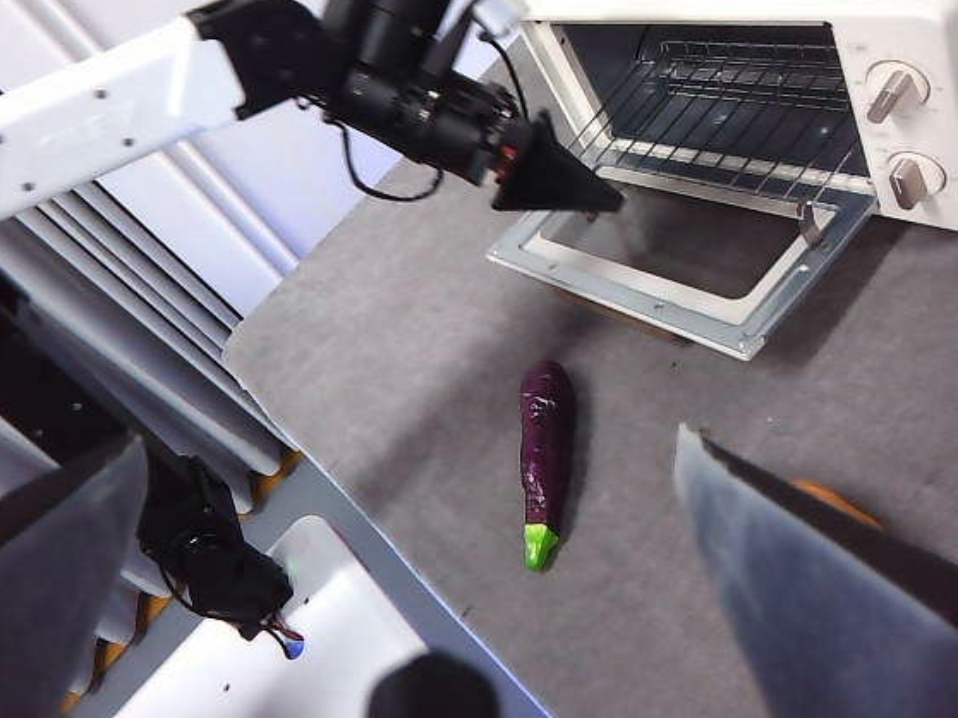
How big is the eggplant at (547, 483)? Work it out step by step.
Actual span ≈ 15.8 cm
Opposite edges: (547, 361), (547, 559)
Span in pixels = 559 − 361 = 198 px
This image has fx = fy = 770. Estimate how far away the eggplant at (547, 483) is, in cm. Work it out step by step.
Depth = focal length × actual span / span in pixels = 770 × 15.8 / 198 = 61.4 cm
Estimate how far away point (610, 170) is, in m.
0.752
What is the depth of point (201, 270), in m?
1.632
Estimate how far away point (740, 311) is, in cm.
55.4
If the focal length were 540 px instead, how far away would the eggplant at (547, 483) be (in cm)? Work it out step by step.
Depth = focal length × actual span / span in pixels = 540 × 15.8 / 198 = 43.1 cm
